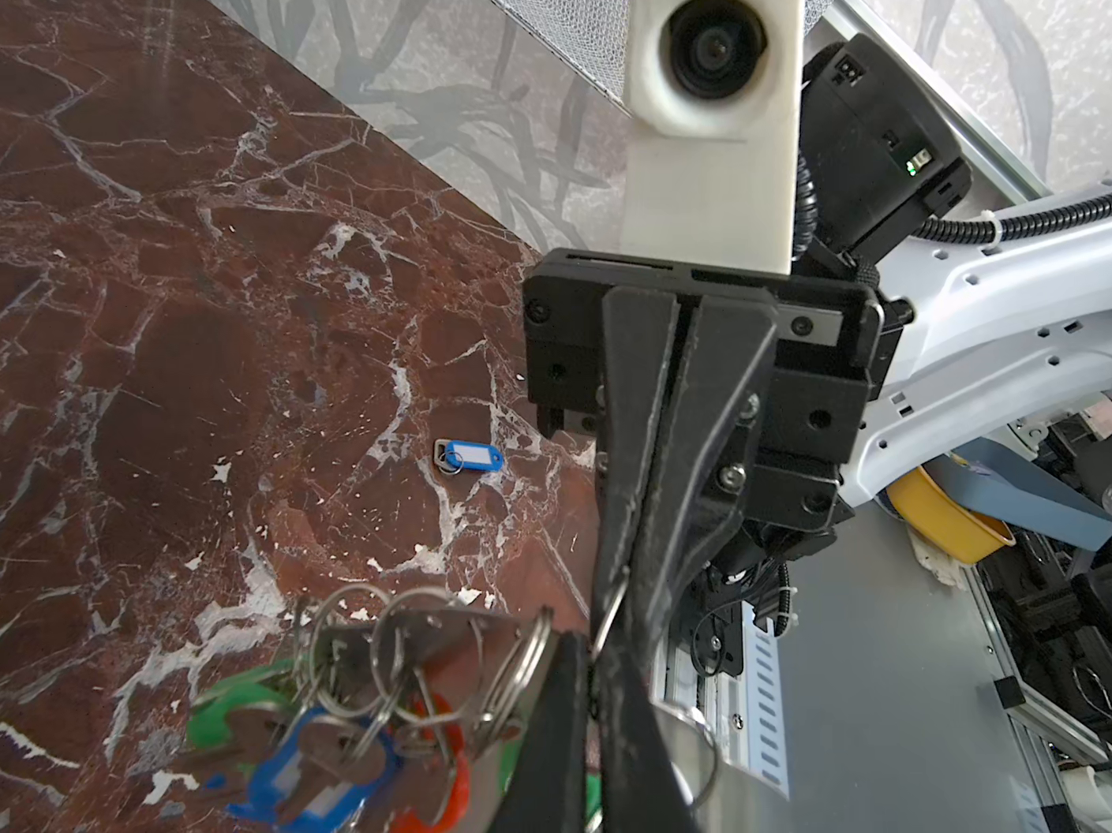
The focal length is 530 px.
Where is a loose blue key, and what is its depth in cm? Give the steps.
Location: (469, 457)
Opposite edges: (432, 455), (503, 461)
Span in pixels = √((503 − 432)² + (461 − 455)²) = 71 px
Real span ≈ 5.5 cm
Distance = focal length × real span ÷ span in pixels = 530 × 5.5 ÷ 71 = 41.1 cm
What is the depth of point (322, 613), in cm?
27.7
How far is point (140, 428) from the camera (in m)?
0.296
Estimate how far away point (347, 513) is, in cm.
33.3
